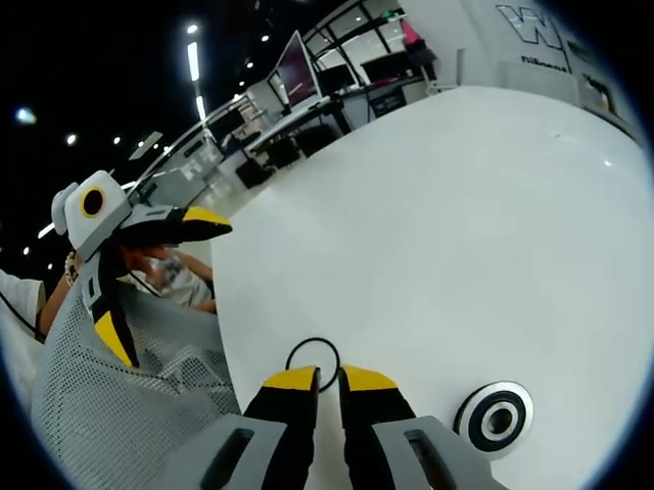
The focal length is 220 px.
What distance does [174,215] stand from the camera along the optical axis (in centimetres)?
15.8

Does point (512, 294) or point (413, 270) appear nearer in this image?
point (512, 294)

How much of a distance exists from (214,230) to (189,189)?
217.52 inches

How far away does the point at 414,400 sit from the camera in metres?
0.096

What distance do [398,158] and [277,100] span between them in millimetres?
5379

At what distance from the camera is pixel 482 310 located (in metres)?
0.110

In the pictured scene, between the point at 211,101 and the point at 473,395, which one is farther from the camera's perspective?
the point at 211,101

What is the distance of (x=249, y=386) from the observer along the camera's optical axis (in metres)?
0.147

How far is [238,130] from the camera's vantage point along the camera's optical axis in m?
2.884

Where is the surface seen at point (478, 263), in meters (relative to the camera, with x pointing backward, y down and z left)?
(-0.132, 0.003, -0.109)

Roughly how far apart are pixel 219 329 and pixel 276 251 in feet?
0.401

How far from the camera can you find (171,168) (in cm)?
384.5

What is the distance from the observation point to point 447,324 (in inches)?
4.63

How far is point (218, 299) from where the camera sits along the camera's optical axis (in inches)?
9.87

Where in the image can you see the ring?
(312, 339)

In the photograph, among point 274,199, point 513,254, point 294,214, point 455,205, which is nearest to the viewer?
point 513,254

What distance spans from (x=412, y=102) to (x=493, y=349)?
7.635ft

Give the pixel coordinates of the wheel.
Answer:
[496, 417]

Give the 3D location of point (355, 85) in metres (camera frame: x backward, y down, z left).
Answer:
(-1.999, -2.150, -0.312)
